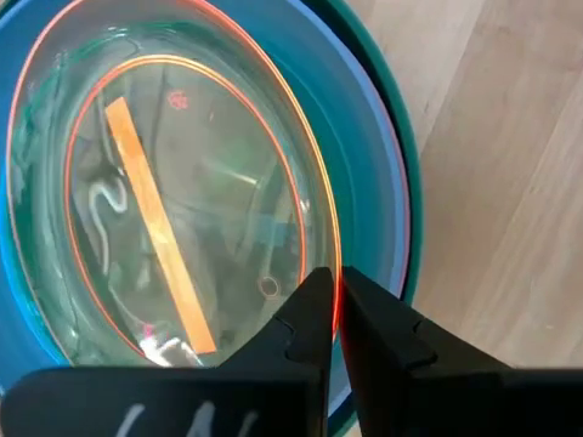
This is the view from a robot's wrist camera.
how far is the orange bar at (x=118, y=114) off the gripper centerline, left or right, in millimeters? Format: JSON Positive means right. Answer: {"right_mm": -80}
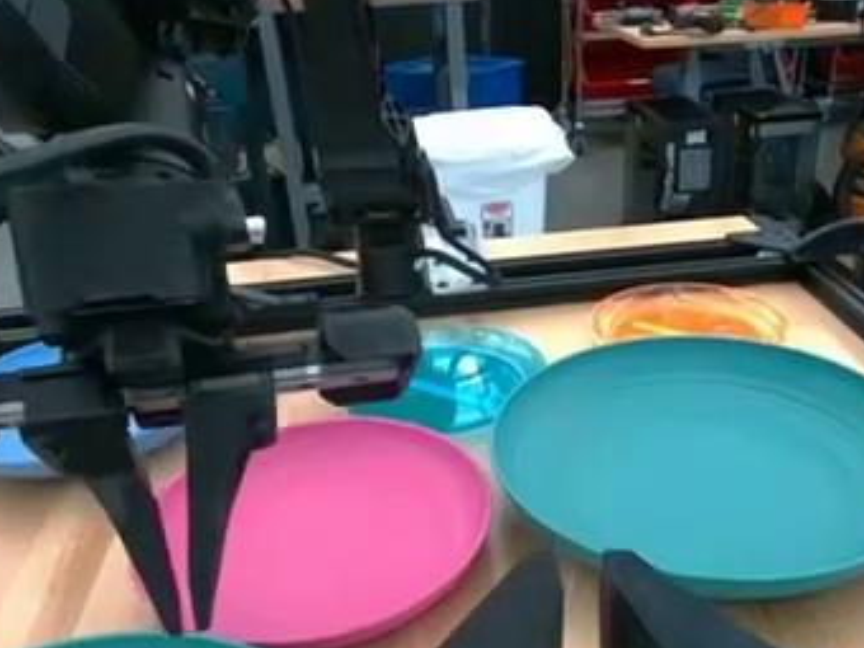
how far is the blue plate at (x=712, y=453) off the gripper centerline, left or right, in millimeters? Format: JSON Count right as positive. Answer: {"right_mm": 122}
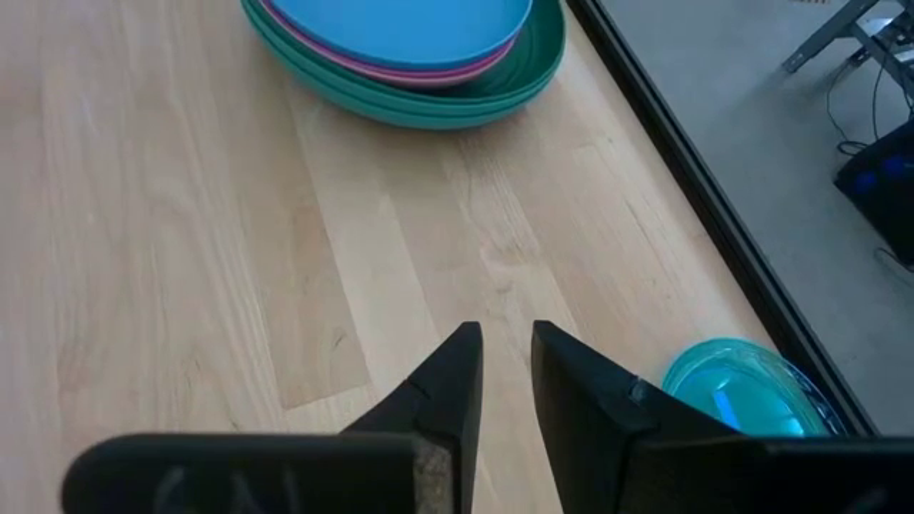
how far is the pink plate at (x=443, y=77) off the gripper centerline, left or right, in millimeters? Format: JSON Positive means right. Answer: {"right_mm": -21}
